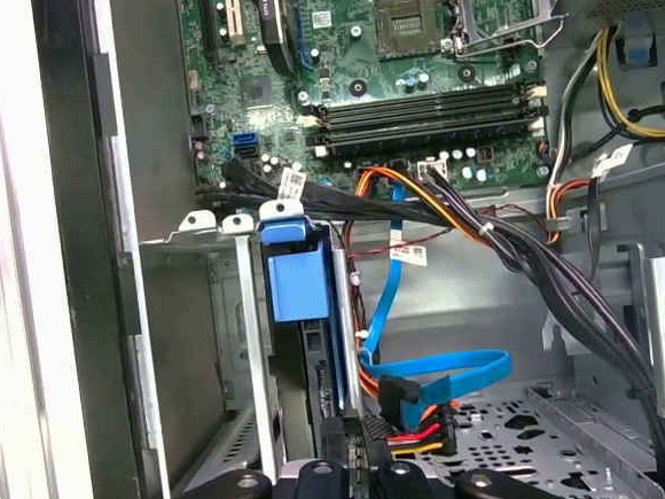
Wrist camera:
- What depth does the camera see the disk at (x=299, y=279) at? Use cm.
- The camera sees the disk at (x=299, y=279) at a depth of 18.0 centimetres.
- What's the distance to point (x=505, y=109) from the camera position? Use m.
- Point (x=505, y=109) lies at roughly 0.310 metres from the camera.
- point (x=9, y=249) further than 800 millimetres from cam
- no
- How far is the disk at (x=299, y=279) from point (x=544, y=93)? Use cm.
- Going straight from the disk at (x=299, y=279) to point (x=544, y=93) covers 22.1 centimetres.
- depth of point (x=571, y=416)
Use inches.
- The z-distance from the camera to point (x=571, y=416) is 11.1 inches.
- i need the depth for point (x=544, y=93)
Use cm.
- Seen from the camera, point (x=544, y=93) lies at a depth of 29.7 centimetres.
